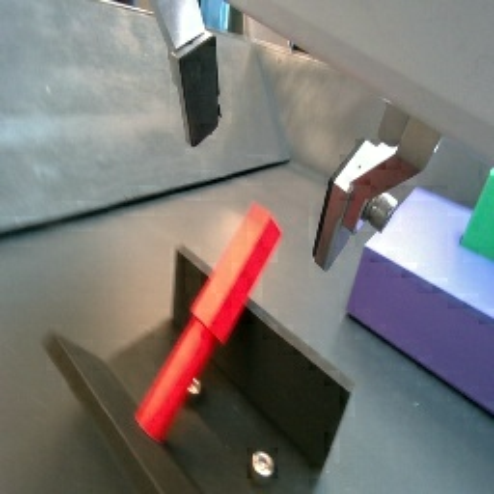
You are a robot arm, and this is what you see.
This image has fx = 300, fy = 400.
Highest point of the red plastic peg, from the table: 3.3 in
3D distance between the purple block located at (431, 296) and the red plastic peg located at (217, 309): 6.6 in
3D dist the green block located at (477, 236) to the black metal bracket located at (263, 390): 9.6 in
